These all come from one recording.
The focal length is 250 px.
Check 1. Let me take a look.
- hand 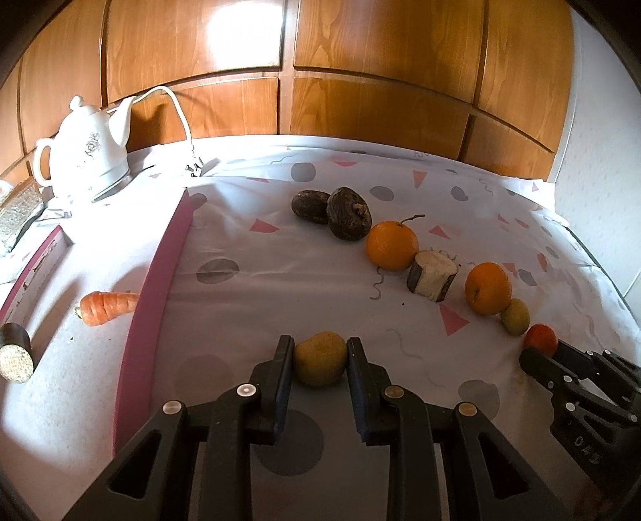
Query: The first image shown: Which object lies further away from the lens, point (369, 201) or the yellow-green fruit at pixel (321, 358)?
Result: point (369, 201)
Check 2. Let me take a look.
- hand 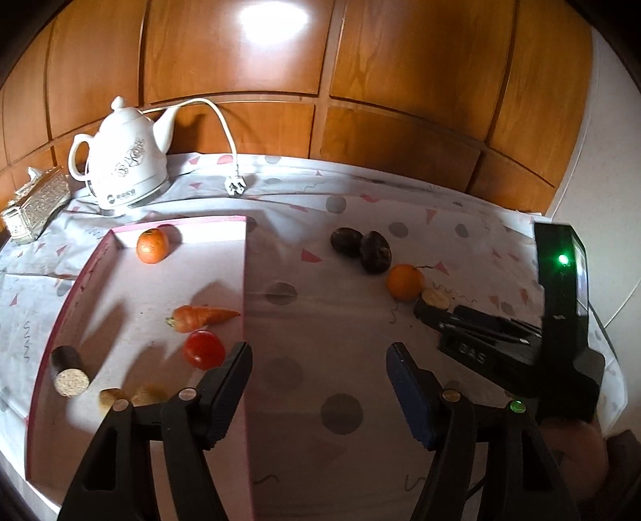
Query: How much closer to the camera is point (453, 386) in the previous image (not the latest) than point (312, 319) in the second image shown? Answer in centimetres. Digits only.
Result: 10.0
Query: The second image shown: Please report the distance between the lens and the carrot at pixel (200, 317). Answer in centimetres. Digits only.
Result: 17.6
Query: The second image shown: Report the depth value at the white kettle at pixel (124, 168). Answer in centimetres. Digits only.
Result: 26.0
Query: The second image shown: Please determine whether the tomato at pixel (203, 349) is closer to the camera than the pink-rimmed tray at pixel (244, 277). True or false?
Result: true
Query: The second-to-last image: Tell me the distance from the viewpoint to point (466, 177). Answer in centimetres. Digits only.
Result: 32.2
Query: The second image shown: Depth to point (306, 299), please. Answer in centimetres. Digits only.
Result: 22.6
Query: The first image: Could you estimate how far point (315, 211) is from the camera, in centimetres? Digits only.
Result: 21.0
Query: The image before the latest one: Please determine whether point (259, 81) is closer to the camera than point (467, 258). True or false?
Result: false
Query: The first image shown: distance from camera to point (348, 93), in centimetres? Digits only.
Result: 34.4
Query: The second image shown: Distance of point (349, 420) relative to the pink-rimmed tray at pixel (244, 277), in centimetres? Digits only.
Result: 16.0
